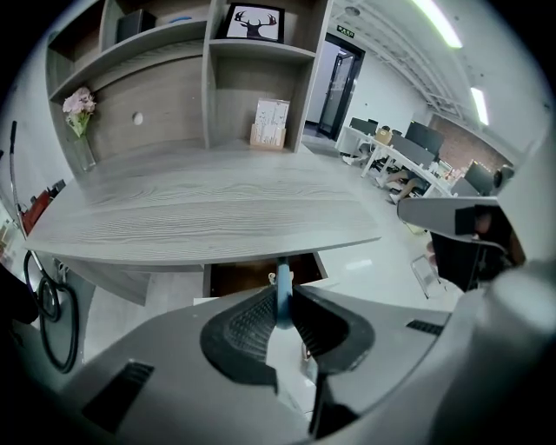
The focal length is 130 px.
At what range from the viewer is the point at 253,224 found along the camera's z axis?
0.511ft

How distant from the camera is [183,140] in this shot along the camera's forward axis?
13.86 inches

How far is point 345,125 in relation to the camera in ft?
7.895

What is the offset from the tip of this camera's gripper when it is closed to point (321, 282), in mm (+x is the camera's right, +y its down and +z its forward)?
(48, 30, 59)

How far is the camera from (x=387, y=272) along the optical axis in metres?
0.957

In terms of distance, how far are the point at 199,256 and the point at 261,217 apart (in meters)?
0.085

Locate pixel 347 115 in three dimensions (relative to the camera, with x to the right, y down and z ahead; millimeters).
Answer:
(1516, -2406, 2272)

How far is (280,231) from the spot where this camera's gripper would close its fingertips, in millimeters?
62

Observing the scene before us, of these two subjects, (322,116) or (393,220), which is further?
(322,116)

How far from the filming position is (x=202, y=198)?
17.3 centimetres

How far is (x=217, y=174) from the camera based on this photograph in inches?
8.75

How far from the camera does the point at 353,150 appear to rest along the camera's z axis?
9.364 feet

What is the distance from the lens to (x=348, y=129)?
2354 mm

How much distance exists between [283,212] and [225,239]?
0.275 feet

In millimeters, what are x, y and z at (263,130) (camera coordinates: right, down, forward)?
(-50, -273, 345)

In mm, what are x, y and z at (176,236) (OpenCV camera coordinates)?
(-116, 17, 125)

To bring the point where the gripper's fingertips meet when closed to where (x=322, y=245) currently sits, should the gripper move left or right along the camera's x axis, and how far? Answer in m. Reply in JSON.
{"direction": "right", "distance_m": 0.042}

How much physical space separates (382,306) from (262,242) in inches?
4.62

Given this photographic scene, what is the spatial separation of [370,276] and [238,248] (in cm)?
117.3

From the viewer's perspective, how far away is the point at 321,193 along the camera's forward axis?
0.232 meters

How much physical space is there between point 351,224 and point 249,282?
195mm

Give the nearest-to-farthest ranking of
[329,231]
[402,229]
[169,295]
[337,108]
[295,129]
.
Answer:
[329,231] < [295,129] < [169,295] < [402,229] < [337,108]

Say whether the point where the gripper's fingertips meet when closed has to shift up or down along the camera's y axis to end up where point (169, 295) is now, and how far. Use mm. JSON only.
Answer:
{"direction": "down", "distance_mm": 368}

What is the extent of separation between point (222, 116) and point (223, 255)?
1.510 ft

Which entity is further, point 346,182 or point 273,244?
point 346,182

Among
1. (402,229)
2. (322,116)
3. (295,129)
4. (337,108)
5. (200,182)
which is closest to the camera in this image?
(200,182)
